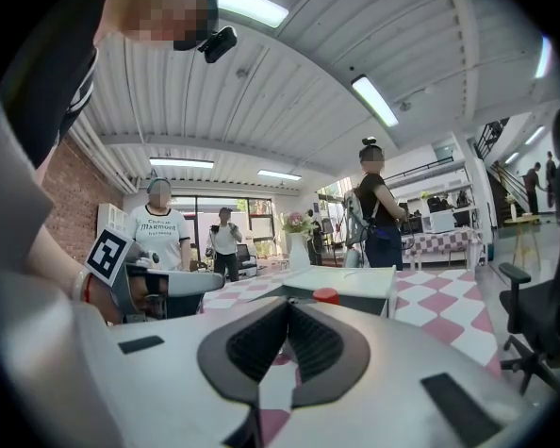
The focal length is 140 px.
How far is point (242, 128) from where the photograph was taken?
2.221 metres

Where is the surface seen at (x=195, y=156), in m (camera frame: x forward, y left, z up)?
(2.738, 1.873, 1.497)

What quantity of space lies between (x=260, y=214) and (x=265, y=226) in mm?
454

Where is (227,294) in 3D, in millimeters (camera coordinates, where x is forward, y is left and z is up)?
(485, 197, -263)

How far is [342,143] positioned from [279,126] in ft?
4.965

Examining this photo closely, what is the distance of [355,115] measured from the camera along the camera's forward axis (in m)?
1.944

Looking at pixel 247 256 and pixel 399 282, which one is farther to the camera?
pixel 247 256

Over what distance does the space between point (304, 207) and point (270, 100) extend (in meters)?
3.979

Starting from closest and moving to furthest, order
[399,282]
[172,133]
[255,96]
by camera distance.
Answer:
[399,282]
[255,96]
[172,133]

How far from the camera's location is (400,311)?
0.208 meters

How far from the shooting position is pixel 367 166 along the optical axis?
879mm

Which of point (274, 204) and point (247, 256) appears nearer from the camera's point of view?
point (247, 256)

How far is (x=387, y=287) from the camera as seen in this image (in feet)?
0.614

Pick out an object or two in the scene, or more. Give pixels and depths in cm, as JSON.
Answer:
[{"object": "red cap", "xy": [325, 296], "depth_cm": 15.2}]

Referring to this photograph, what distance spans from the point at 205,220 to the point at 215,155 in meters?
2.099

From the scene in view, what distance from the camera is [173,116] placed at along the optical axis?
1605mm

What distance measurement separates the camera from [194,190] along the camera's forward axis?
4060mm

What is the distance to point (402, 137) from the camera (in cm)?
228.7
